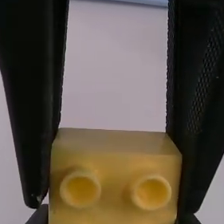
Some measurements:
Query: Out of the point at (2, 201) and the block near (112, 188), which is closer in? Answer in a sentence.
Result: Between the point at (2, 201) and the block near (112, 188), the one that comes first in depth is the block near (112, 188).
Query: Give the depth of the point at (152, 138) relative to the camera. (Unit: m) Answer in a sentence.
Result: The distance between the lens and the point at (152, 138) is 0.086 m.
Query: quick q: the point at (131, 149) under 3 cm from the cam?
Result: no
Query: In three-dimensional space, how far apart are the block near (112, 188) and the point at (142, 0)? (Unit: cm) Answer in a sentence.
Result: The block near (112, 188) and the point at (142, 0) are 44.0 cm apart.
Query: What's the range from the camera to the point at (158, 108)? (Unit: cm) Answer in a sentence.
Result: From where the picture was taken, the point at (158, 108) is about 38.0 cm away.
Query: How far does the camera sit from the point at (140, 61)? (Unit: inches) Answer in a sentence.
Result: Measured from the camera, the point at (140, 61) is 16.4 in away.
